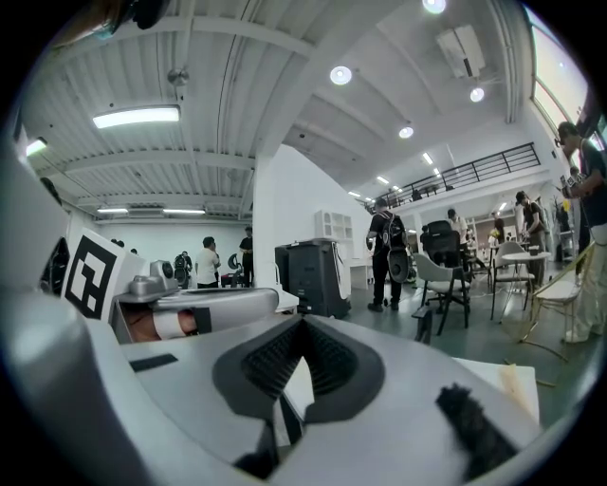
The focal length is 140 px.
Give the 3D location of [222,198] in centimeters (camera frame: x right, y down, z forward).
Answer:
(-220.1, -119.7, 331.1)

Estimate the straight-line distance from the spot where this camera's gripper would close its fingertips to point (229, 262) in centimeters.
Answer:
166.0

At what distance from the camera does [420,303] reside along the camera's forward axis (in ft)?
5.74

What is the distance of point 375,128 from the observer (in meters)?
4.68

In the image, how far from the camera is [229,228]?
4.32 meters

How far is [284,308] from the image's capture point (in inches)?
40.78

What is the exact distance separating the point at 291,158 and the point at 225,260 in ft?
11.55

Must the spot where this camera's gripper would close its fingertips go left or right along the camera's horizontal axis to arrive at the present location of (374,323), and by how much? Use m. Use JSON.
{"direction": "right", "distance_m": 0.781}

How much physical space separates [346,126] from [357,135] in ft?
2.32

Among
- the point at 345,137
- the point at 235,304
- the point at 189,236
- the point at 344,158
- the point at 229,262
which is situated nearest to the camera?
the point at 235,304

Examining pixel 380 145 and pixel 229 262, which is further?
pixel 380 145

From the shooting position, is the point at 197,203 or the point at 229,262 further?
the point at 197,203

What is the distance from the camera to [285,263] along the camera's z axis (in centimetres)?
207.8

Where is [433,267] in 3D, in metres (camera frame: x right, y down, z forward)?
(1.146, 0.202, 1.032)

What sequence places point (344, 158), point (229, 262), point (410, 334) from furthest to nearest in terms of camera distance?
point (344, 158) > point (229, 262) > point (410, 334)

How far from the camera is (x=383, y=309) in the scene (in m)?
1.78

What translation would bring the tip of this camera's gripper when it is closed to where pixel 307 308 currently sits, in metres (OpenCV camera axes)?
(0.016, 0.667, 1.439)

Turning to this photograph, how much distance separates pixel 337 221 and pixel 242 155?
238.5cm

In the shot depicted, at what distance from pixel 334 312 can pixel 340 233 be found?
6.946ft

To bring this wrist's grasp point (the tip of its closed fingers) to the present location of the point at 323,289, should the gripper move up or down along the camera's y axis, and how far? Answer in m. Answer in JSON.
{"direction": "down", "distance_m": 0.427}

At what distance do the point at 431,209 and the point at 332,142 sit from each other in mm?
4878

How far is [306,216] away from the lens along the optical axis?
3.04 metres

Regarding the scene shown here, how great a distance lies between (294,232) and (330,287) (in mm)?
1514

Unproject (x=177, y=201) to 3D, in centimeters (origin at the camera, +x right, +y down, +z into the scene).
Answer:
(-319.3, -106.6, 274.2)

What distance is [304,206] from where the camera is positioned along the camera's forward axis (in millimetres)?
3049

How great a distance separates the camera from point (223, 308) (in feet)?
0.32

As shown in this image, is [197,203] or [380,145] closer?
[197,203]
